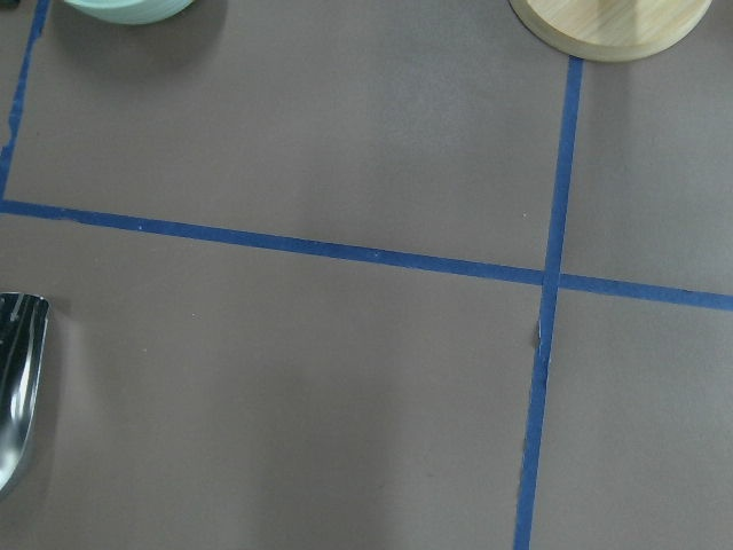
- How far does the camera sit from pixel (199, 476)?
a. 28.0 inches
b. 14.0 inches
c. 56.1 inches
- b. 14.0 inches
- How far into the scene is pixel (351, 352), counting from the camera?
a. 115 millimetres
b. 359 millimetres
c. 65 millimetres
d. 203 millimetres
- b. 359 millimetres
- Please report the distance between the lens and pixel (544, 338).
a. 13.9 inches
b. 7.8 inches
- a. 13.9 inches
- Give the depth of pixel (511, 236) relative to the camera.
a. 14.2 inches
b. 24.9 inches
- a. 14.2 inches
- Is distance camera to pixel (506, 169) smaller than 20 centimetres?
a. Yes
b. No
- b. No
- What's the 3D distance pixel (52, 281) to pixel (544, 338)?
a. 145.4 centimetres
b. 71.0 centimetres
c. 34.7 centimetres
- c. 34.7 centimetres
